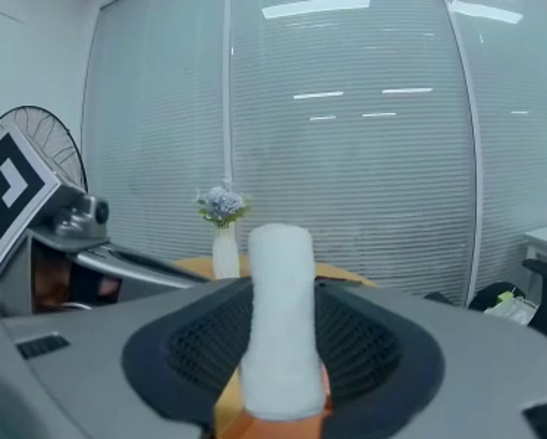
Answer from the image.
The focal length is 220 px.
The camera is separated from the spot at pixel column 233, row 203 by twenty-two inches.
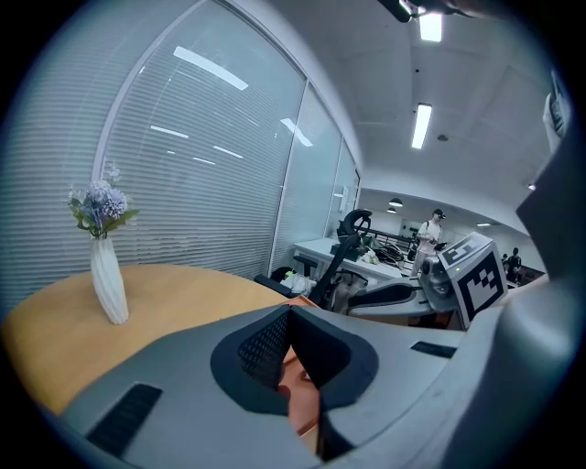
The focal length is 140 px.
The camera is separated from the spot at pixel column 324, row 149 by fifty-nine inches.
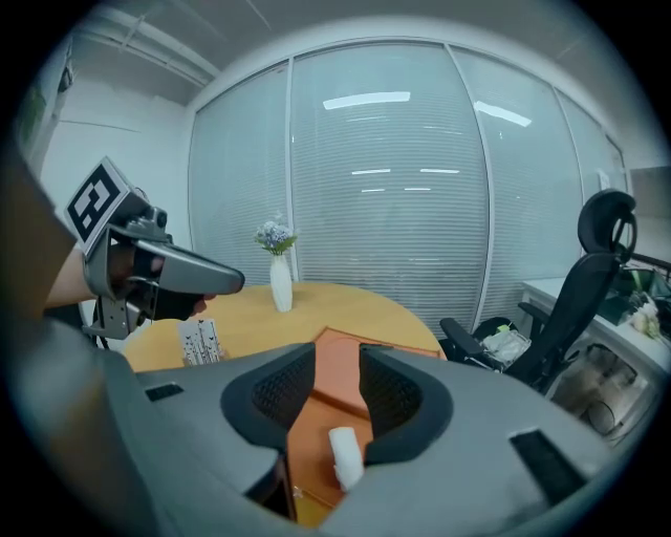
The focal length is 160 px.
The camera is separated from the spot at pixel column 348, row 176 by thirty-one inches.
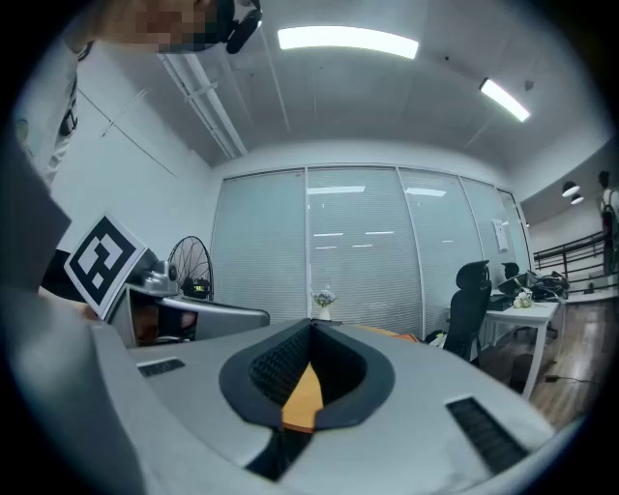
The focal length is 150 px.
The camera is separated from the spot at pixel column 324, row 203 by fifty-nine inches.
